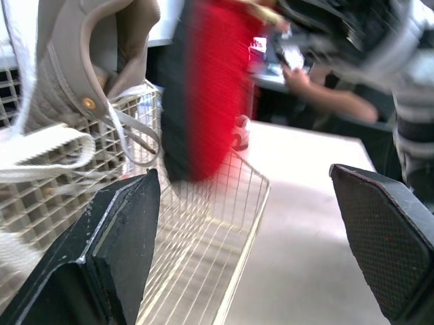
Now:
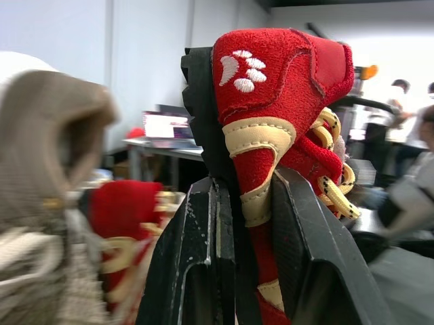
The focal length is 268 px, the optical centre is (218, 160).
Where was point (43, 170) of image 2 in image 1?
[78, 68]
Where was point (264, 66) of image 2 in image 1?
out of view
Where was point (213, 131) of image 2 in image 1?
moved
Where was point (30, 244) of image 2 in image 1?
[64, 139]
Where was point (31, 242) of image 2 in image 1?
[64, 136]
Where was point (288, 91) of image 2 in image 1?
out of view
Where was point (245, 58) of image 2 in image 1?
out of view
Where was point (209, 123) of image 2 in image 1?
moved
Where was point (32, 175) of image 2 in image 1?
[69, 72]
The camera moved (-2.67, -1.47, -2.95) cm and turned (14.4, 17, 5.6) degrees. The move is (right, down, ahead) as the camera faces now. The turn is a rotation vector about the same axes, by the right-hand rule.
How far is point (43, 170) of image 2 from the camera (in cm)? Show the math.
In image 1: (78, 68)
Lens distortion: small
Without the rotation = (78, 68) rotated by (-14.4, -17, -5.6) degrees = (-41, 147)
Parallax in x = -41 − 43 = -84 px
Pixels from centre = -41 − 218 = -259 px
Depth = (focal length × move right − pixels from centre × move ahead) / parallax = (268 × (-2.67) − (-259) × (-2.95)) / (-84) = (-715.56 − 764.05) / (-84) = -1479.61 / (-84) = 17.6 cm
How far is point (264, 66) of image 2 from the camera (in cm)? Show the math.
In image 1: out of view, so can't triangulate
Depth ≈ 8.5 cm
